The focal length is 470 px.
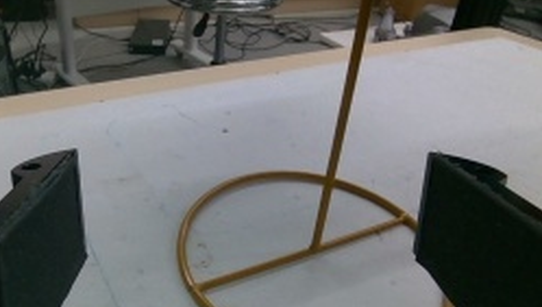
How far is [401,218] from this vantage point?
0.33 metres

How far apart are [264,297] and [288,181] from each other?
114mm

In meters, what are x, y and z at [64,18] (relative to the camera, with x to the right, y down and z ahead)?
(-0.796, -0.521, 1.729)

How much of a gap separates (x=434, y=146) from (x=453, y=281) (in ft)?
1.16

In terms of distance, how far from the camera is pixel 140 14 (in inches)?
104.03

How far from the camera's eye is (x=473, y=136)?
18.02 inches

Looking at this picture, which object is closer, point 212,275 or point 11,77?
point 212,275

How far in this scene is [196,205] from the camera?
1.027 ft

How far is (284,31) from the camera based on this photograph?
281.1 centimetres

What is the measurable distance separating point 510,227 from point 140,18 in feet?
9.21

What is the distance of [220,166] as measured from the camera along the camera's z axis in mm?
365

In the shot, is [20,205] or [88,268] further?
[88,268]

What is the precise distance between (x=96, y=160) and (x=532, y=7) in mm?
3942

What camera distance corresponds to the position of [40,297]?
0.242 feet

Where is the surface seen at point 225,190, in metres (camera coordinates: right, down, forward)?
(-0.034, 0.027, 0.338)

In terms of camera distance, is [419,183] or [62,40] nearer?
[419,183]

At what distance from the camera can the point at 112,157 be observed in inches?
14.01
